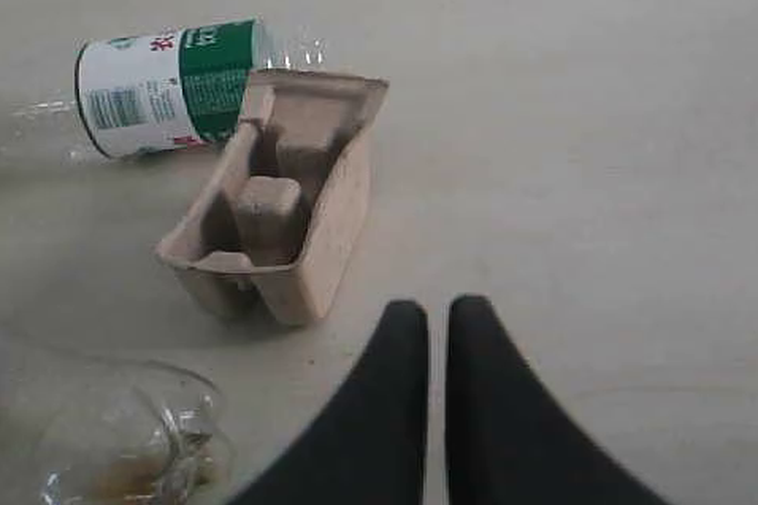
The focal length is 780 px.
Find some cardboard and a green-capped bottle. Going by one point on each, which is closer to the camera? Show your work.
Cardboard: at (341, 213), depth ≈ 34.2 cm
Green-capped bottle: at (156, 91), depth ≈ 40.1 cm
Comparison: 34.2 < 40.1
Closer: cardboard
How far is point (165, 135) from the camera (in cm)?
41.4
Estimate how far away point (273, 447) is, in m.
0.29
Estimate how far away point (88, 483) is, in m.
0.26
